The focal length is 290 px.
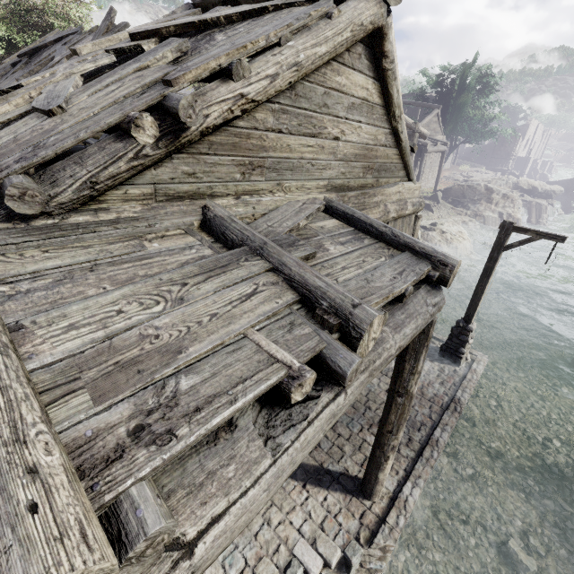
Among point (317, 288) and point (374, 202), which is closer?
point (317, 288)

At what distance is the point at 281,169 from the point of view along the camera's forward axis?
13.2ft

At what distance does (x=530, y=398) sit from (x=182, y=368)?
1313 centimetres

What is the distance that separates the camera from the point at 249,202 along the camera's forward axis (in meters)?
3.76

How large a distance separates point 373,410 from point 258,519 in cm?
414

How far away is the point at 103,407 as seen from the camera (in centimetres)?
146

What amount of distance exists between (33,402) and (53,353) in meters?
0.36

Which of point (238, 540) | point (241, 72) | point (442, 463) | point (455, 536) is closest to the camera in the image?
point (241, 72)

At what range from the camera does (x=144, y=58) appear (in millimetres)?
3078

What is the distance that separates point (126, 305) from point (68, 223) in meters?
1.05

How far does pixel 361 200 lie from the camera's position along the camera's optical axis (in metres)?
5.88

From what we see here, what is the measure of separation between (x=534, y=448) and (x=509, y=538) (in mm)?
3221

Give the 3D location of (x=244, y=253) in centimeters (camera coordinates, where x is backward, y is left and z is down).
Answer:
(-279, 41, -33)

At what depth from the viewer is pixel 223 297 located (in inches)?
89.0

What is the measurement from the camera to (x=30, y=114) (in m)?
3.06

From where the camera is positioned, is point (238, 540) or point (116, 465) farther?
point (238, 540)

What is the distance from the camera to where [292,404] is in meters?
2.05

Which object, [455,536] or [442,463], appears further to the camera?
[442,463]

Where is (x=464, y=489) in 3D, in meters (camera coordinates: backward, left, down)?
(-7.48, -4.62, 5.27)

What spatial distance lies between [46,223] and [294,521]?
646 centimetres

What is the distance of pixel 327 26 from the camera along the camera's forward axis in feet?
10.7

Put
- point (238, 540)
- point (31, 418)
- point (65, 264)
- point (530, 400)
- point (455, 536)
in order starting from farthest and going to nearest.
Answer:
point (530, 400) > point (455, 536) > point (238, 540) > point (65, 264) > point (31, 418)

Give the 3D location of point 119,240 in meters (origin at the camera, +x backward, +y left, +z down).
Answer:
(-2.63, 1.53, -0.42)
